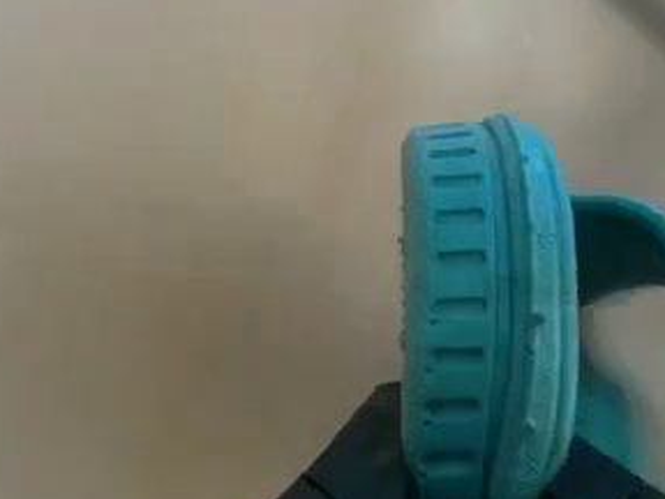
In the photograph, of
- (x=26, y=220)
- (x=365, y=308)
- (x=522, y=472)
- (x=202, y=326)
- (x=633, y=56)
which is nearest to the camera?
(x=522, y=472)

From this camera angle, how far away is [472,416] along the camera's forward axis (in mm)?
73

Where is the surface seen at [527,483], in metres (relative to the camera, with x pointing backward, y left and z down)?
(-0.071, -0.019, 0.023)

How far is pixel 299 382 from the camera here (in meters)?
0.226

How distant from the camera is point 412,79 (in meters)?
0.245

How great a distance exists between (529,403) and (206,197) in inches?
5.70

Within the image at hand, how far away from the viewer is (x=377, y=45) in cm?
23.6

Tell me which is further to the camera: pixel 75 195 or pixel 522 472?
pixel 75 195

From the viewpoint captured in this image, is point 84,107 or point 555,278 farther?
point 84,107

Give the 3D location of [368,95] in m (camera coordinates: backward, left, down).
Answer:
(-0.234, -0.012, -0.047)

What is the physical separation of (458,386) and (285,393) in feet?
0.506

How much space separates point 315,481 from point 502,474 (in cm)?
1.9

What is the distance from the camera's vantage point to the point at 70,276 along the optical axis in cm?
18.4

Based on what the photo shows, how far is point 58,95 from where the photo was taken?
0.180m

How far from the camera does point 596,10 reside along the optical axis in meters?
0.303

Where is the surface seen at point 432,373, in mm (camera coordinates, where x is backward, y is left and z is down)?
(-74, -10, 13)

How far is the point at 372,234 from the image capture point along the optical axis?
239 mm

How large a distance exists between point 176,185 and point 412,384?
136mm

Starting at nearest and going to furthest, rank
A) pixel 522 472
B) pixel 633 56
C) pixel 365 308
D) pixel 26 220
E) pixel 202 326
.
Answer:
pixel 522 472 < pixel 26 220 < pixel 202 326 < pixel 365 308 < pixel 633 56

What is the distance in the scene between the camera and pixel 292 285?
0.222 metres

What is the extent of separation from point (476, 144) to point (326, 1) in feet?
0.502

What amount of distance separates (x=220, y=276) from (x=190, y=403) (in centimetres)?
3.5
